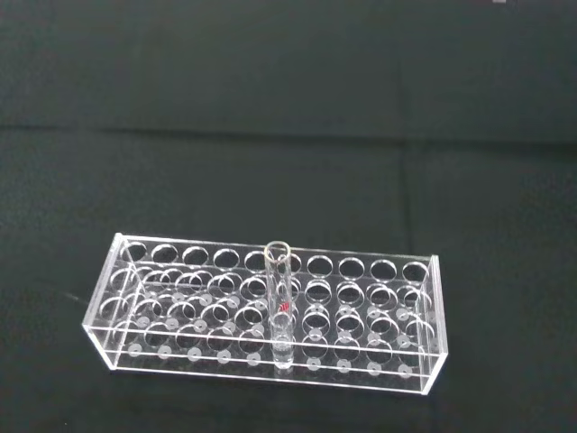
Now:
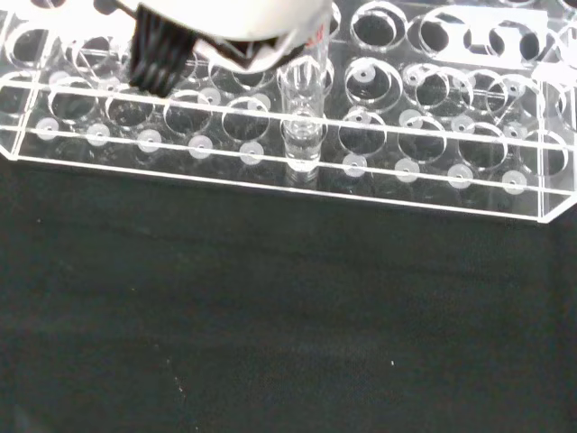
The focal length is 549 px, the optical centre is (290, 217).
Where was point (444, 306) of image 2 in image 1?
out of view
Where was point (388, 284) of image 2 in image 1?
out of view
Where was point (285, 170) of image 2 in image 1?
[273, 368]
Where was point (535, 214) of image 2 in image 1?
[419, 389]
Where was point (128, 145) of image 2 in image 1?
[182, 358]
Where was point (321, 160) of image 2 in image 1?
[293, 362]
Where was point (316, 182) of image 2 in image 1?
[292, 375]
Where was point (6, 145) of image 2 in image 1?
[111, 361]
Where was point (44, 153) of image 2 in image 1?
[131, 364]
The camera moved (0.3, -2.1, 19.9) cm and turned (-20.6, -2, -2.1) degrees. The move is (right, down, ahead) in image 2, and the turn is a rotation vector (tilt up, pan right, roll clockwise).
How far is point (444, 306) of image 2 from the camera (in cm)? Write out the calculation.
In image 1: out of view, so can't triangulate
Estimated depth ≈ 23.9 cm
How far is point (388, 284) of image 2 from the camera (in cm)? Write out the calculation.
In image 1: out of view, so can't triangulate
Estimated depth ≈ 24.2 cm
